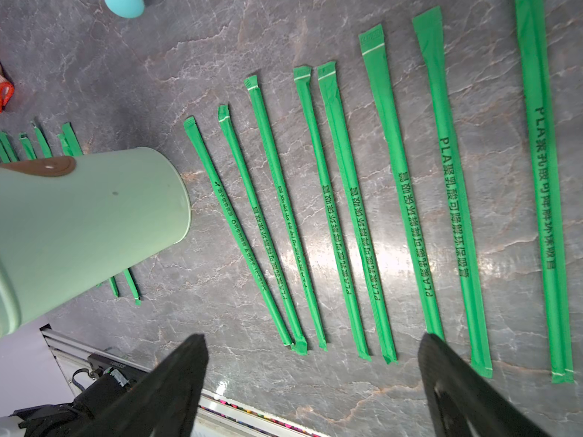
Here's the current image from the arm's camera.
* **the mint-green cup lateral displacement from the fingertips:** 6.9 inches left
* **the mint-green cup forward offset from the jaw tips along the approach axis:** 3.0 inches
